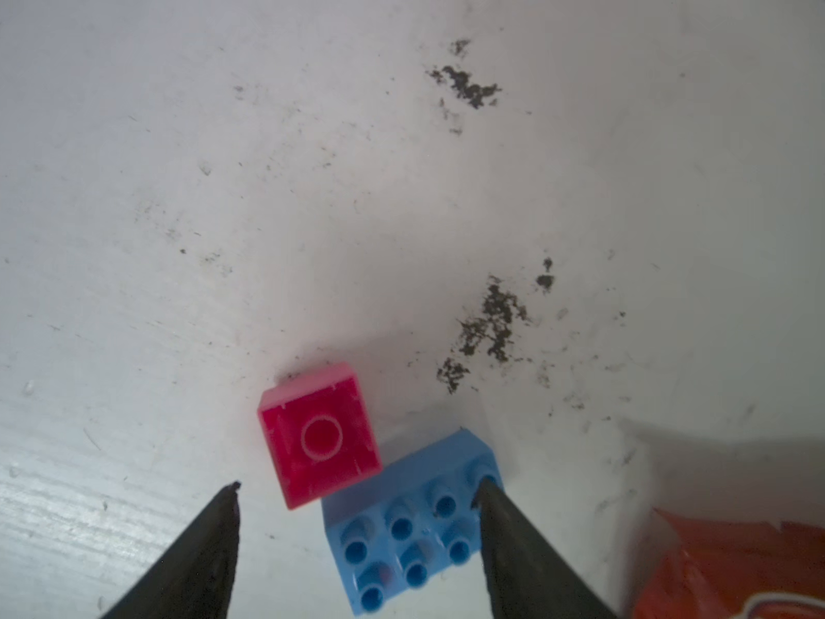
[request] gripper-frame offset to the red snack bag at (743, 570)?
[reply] 13.8 cm right, 4.9 cm down and 0.8 cm forward.
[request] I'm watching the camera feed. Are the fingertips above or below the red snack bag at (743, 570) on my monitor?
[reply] Above.
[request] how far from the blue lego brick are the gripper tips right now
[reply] Approximately 3.4 cm.
